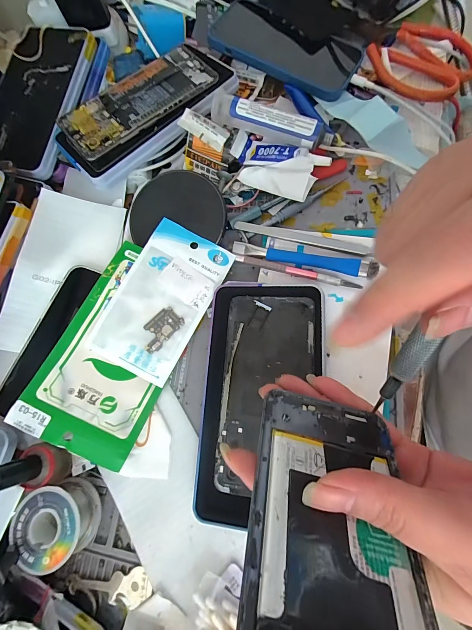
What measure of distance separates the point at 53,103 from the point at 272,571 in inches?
18.61

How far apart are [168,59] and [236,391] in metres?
0.354

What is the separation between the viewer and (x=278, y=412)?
7.14 inches

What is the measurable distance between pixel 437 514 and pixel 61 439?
25.2 cm

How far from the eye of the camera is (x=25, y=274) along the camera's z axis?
28.3 centimetres

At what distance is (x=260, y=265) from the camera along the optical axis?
0.287 meters

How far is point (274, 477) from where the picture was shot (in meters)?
0.152

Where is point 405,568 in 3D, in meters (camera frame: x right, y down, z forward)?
(0.070, 0.104, 0.133)

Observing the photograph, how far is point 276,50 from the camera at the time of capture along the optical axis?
13.59 inches

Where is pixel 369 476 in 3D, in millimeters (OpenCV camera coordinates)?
(61, 72, 143)

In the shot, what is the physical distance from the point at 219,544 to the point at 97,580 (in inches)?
4.10

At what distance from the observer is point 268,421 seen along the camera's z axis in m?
0.176

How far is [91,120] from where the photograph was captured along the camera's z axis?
0.301 meters

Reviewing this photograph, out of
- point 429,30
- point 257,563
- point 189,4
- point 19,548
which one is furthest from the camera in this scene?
point 189,4

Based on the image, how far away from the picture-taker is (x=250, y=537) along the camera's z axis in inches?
5.25

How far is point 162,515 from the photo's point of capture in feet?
0.827

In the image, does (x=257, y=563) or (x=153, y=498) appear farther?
(x=153, y=498)

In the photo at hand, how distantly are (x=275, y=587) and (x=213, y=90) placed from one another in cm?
38.1

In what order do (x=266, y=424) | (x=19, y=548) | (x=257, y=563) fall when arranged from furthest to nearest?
(x=19, y=548)
(x=266, y=424)
(x=257, y=563)

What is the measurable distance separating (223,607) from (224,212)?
31.3cm

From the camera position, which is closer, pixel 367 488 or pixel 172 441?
pixel 367 488

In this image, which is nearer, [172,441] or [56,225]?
[172,441]

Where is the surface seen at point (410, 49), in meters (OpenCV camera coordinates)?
(0.198, -0.301, 0.334)
